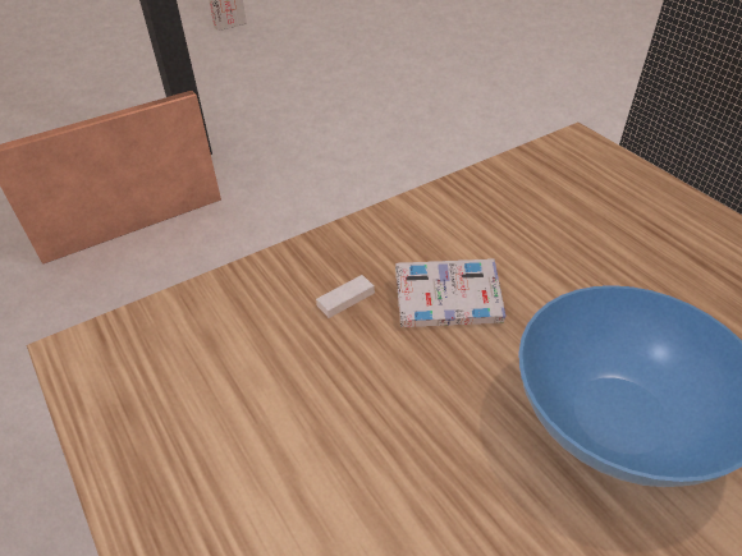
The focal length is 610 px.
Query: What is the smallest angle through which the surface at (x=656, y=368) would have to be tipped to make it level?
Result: 37 deg
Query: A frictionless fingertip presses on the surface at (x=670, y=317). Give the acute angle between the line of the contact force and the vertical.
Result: 68 deg
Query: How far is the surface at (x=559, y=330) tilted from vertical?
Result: 32 deg
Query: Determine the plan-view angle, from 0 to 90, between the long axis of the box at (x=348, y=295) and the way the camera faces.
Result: 54 deg
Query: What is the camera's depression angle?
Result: 43 deg
